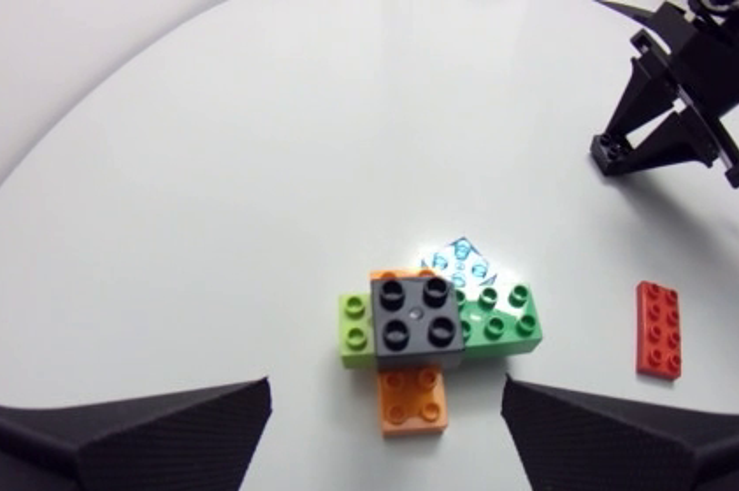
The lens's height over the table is two hundred four millimetres.
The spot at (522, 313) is forty-one millimetres above the table.
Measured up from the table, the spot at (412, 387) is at nineteen millimetres.
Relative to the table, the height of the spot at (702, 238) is zero millimetres.
